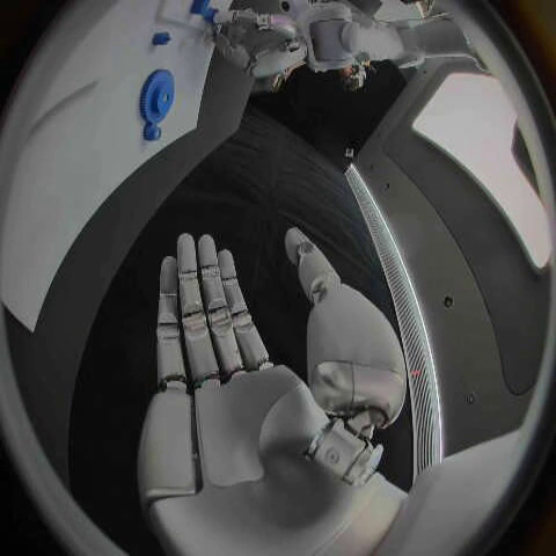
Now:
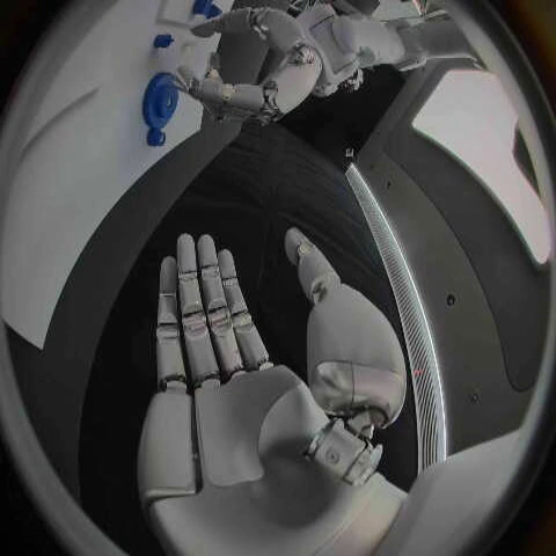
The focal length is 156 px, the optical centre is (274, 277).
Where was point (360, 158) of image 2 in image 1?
[360, 158]
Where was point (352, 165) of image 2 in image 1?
[352, 165]
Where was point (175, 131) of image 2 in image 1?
[171, 126]
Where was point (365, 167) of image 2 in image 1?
[365, 168]
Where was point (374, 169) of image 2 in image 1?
[374, 170]
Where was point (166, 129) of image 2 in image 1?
[162, 124]
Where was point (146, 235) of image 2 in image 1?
[141, 229]
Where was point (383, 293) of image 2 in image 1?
[382, 294]
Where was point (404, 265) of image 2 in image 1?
[402, 267]
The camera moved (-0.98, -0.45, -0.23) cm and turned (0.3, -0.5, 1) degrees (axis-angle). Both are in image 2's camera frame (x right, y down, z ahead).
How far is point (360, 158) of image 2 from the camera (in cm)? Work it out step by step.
Same point in image 1: (360, 158)
Lens distortion: too large to triangulate
Estimated depth ≈ 256.0 cm
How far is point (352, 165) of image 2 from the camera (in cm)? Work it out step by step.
Same point in image 1: (352, 165)
Lens distortion: too large to triangulate
Estimated depth ≈ 277.1 cm
